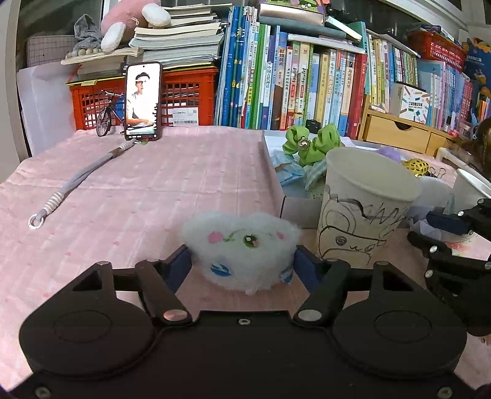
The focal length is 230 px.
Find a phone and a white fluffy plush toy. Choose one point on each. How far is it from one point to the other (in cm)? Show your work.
Phone: pixel (142, 104), depth ~ 40.3 cm
White fluffy plush toy: pixel (246, 254), depth ~ 13.4 cm
Difference in the image plane ~ 29.7 cm
Depth difference = 40.3 - 13.4 = 26.9 cm
Total distance = sqrt(difference in the image plane**2 + depth difference**2) = sqrt(29.7**2 + 26.9**2) = 40.1 cm
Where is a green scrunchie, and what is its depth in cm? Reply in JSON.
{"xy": [328, 139], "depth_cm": 26.0}
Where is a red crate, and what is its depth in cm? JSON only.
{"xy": [184, 89], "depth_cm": 44.8}
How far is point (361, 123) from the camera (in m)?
0.515
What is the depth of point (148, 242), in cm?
19.0
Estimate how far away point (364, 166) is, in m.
0.169
